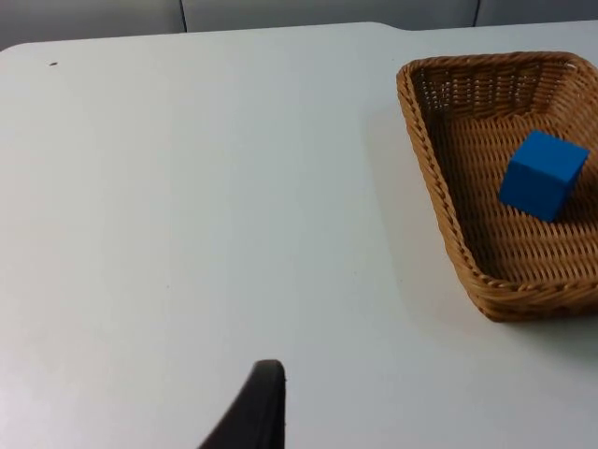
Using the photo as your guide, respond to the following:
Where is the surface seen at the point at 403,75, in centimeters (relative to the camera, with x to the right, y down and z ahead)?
(10.5, -16.6, 60.1)

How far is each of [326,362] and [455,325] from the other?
109mm

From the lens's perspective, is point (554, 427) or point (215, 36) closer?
point (554, 427)

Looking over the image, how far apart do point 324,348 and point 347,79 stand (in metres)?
0.36

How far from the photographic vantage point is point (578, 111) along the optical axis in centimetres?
59.9

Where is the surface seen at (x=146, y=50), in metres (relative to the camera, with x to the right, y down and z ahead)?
(-0.203, -0.239, 0.749)

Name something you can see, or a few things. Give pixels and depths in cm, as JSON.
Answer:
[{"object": "basket", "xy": [430, 159], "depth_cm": 51.6}, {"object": "blue cube", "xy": [543, 173], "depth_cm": 49.3}]

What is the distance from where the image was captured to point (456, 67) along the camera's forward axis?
61.7 cm

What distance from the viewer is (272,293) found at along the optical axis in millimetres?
492

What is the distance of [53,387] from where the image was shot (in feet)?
1.46

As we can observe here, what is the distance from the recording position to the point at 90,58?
2.431 ft

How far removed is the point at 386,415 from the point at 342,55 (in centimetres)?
46.8

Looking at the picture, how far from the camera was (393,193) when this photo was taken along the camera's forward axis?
0.56m

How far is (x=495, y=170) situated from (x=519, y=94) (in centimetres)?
11.4

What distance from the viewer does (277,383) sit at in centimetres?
13.7

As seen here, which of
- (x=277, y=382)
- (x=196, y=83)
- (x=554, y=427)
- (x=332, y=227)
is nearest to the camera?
(x=277, y=382)

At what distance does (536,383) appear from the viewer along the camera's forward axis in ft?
1.40

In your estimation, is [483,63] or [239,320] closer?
[239,320]
